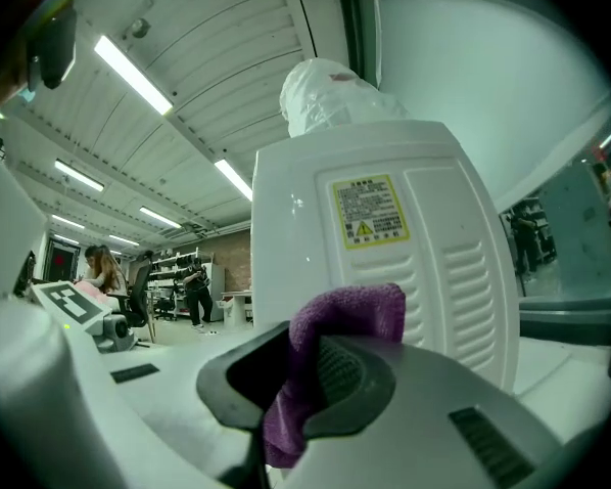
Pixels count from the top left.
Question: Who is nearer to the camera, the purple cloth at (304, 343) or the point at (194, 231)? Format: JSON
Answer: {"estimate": "purple cloth at (304, 343)"}

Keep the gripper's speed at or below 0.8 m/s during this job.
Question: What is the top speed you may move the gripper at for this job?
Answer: 0.8 m/s

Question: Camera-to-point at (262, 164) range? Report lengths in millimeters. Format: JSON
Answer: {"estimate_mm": 177}

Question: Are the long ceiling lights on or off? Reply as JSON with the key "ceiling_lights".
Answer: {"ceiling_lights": "on"}

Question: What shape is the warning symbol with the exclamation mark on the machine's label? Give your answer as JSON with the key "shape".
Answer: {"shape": "triangle"}

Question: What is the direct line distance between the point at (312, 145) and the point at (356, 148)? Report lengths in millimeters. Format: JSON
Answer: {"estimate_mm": 52}

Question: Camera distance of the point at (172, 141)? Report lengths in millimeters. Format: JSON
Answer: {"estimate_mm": 1637}

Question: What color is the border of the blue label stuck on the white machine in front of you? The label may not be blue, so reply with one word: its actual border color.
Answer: Yellow

